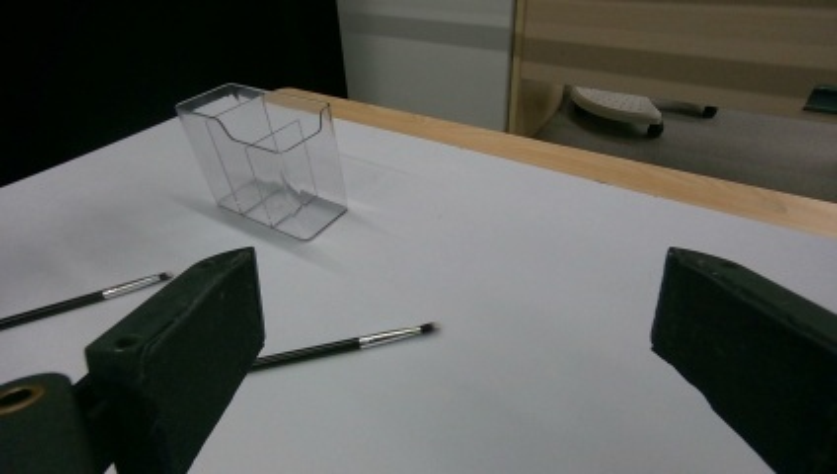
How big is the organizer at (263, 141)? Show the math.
Real size ≈ 15.2 cm
Opposite edges: (243, 85), (306, 239)
Size in the image = √((306 − 243)² + (239 − 85)²) = 166 px
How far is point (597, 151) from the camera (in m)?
1.699
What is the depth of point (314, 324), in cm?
29.5
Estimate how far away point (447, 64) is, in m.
1.520
